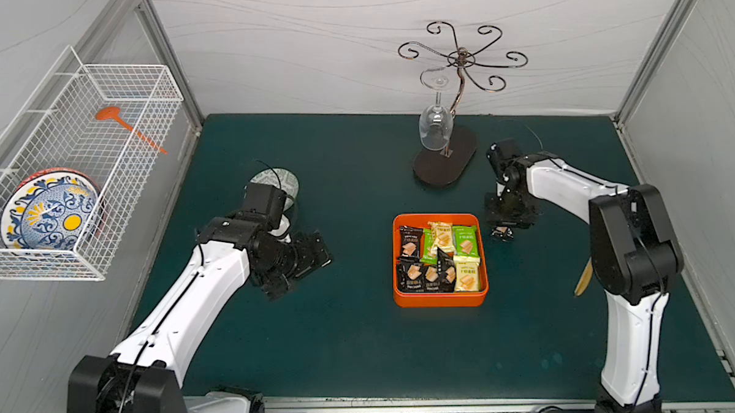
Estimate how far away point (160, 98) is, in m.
0.746
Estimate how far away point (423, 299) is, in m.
0.900
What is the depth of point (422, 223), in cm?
98.6
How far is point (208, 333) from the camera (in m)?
0.512
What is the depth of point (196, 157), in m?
1.161
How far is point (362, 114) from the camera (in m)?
1.281
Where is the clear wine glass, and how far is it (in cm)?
(434, 127), 94.7 cm
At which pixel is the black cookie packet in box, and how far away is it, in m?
(411, 274), 0.907 m
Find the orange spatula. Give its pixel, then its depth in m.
(111, 113), 0.792 m
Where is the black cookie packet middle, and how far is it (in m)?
(445, 260), 0.921 m
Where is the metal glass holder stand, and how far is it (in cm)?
(464, 141), 111.2 cm
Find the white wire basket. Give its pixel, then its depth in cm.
(79, 162), 73.4 cm
